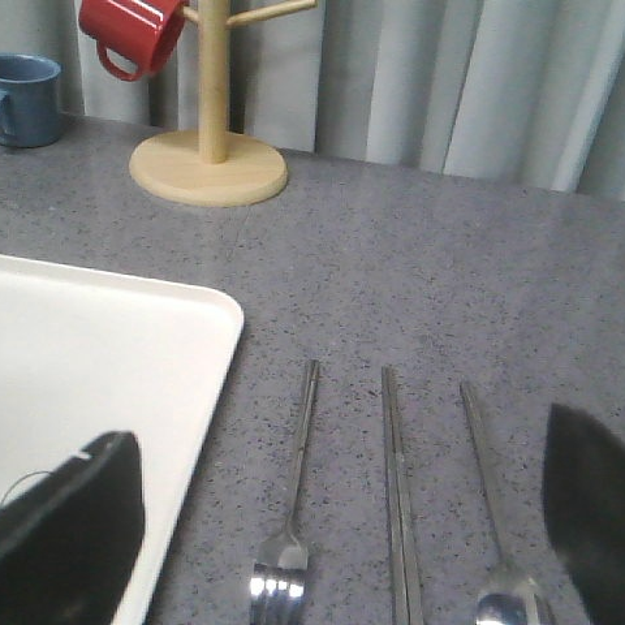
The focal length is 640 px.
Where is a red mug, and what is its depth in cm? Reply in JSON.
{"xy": [138, 29], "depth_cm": 52.0}
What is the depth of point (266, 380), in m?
0.404
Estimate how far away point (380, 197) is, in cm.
62.6
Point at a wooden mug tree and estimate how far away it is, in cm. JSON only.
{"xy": [211, 166], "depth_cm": 60.6}
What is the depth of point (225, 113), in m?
0.595
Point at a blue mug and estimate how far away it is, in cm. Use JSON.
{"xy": [17, 83], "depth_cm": 57.1}
